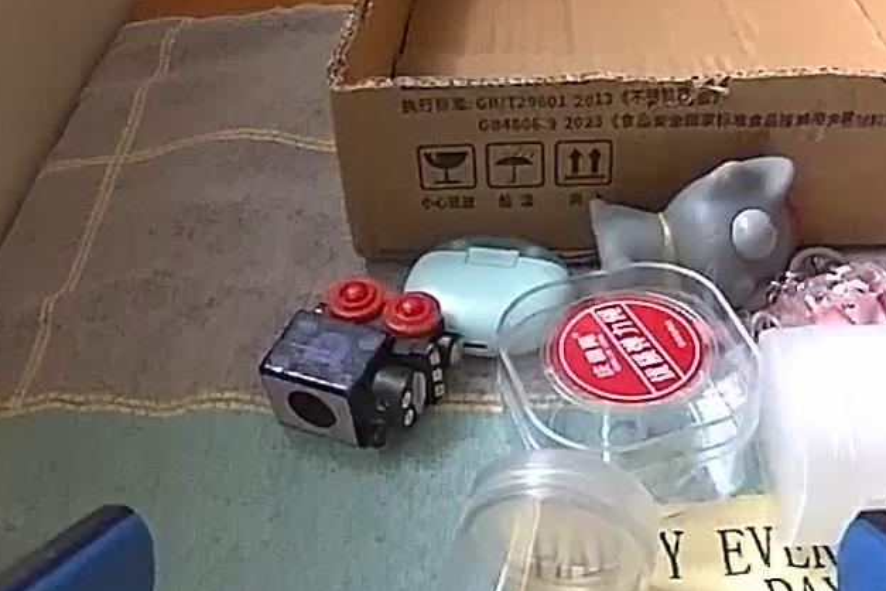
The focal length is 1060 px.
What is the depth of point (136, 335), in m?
0.373
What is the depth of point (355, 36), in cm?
38.5
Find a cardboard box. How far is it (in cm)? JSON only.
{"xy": [553, 43], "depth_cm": 50.5}
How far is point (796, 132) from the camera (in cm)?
36.0
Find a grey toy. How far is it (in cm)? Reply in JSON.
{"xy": [725, 228], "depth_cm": 34.4}
